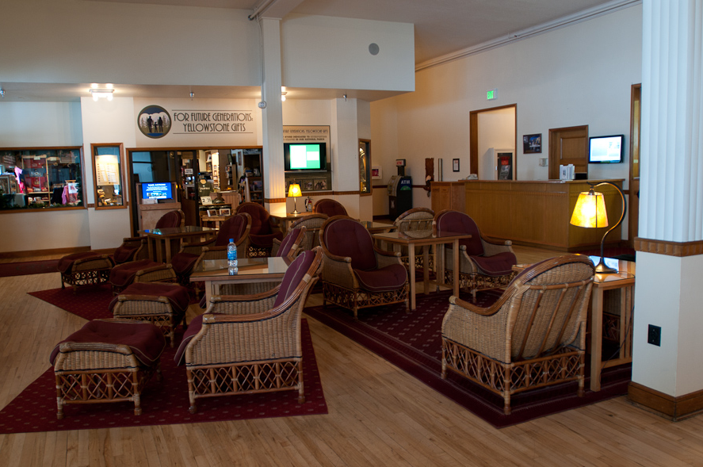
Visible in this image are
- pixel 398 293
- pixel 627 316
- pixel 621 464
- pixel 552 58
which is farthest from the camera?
pixel 552 58

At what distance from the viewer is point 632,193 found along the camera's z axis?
947 centimetres

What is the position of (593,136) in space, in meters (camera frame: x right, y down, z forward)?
(4.32, -1.73, 9.96)

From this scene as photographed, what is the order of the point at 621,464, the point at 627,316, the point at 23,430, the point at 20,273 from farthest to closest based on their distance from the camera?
the point at 20,273, the point at 627,316, the point at 23,430, the point at 621,464

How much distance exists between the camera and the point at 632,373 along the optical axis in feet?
11.8

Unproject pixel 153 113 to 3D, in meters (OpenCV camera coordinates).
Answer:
(-3.83, -2.31, 10.63)

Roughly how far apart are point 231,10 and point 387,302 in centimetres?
593

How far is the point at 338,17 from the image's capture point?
31.9 ft

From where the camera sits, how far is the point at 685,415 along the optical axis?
332 cm

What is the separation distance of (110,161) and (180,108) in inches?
66.1

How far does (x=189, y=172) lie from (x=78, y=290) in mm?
4199

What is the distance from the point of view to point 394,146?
50.9 ft

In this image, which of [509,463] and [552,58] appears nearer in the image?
[509,463]

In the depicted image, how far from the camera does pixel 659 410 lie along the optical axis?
337 centimetres

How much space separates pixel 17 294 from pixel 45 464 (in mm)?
5235

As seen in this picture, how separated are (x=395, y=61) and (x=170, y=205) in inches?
203

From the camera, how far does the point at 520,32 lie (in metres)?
11.1

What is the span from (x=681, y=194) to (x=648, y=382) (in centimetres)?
117

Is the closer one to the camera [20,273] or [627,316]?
[627,316]

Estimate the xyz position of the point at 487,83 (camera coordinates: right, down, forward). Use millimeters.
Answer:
(2944, -3259, 12096)

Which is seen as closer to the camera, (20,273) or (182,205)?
(20,273)

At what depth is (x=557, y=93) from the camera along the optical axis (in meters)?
10.6

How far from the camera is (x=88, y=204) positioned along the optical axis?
415 inches
